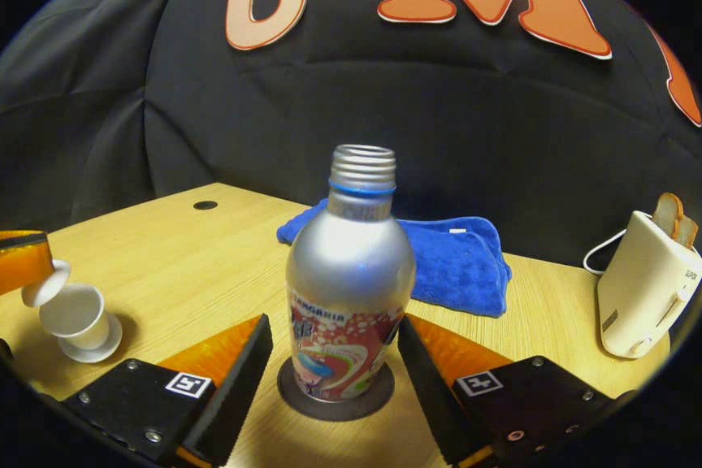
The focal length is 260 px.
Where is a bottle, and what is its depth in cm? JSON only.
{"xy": [349, 262], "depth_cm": 9.3}
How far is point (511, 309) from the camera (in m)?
0.23
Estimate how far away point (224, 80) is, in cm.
47.9
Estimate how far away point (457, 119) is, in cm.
30.4
